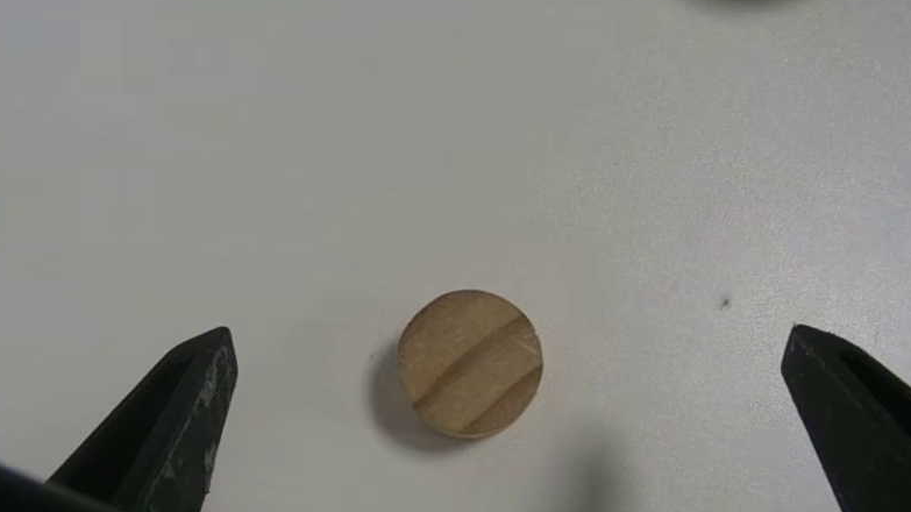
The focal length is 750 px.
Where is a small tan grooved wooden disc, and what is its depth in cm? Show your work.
Pixel: (470, 345)
Edge pixels: (418, 414), (521, 312)
Size in pixels = √((521 - 418)² + (414 - 312)²) = 145 px
True size ≈ 3.1 cm
Depth = focal length × true size / size in pixels = 750 × 3.1 / 145 = 16.0 cm
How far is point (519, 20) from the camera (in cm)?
19.8
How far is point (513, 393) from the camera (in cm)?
16.1
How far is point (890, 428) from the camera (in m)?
0.094
